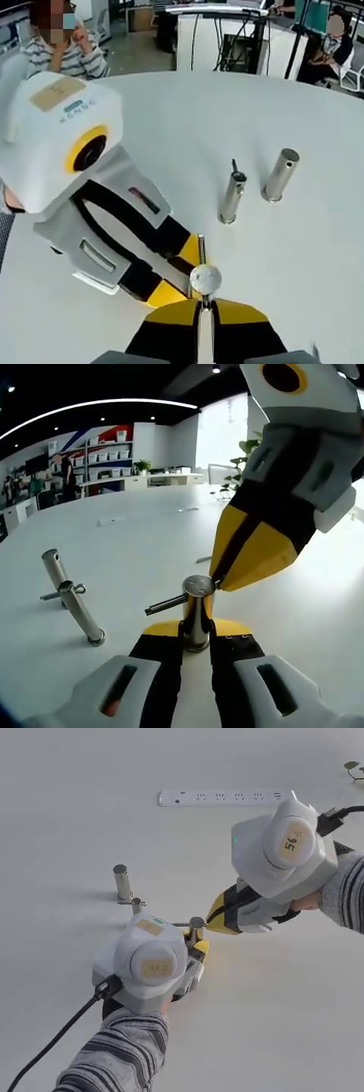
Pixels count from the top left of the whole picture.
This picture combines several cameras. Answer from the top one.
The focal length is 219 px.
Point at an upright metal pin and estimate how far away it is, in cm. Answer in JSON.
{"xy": [207, 279], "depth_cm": 12.5}
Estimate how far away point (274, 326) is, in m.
0.16
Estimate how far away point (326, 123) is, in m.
0.36
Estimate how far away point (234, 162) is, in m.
0.27
